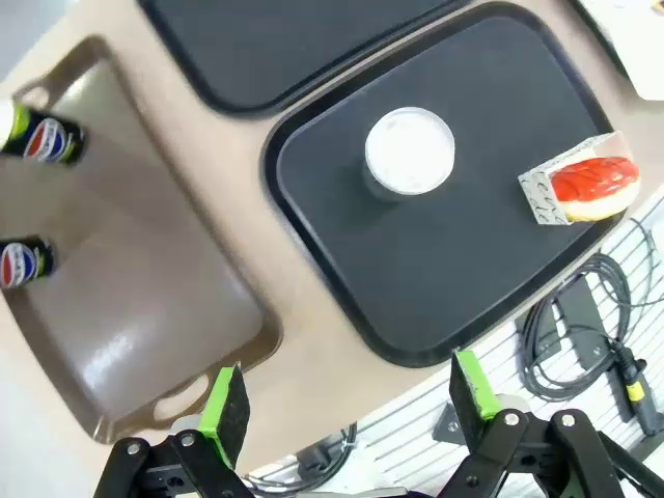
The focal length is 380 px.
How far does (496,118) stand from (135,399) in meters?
0.469

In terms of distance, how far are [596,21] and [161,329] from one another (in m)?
0.562

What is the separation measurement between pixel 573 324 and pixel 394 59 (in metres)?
0.443

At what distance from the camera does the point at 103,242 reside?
332mm

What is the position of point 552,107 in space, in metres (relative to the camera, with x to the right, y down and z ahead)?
(0.221, -0.147, 0.312)

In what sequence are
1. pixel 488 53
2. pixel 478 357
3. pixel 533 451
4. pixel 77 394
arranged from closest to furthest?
pixel 533 451, pixel 488 53, pixel 77 394, pixel 478 357

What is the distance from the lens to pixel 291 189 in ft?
1.067

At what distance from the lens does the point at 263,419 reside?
1.138 ft

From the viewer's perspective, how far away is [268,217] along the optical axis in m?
0.330

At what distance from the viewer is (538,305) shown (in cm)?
46.8

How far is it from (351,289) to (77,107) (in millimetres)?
350

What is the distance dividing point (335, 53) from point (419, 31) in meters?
0.085

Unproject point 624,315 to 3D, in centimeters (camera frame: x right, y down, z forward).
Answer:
(47.9, 10.1, 47.9)

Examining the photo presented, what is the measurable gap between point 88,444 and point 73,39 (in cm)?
49.5

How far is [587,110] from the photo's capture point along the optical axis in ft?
1.017

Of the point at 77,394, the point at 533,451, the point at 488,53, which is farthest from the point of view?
the point at 77,394

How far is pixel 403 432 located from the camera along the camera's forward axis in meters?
0.504

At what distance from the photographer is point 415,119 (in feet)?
0.681

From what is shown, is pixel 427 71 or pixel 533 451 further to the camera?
pixel 427 71

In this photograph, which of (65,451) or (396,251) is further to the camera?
(65,451)

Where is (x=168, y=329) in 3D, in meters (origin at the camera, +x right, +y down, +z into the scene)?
(-0.160, 0.074, 0.340)

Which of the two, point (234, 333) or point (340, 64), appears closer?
point (340, 64)

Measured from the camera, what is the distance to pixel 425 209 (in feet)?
1.068
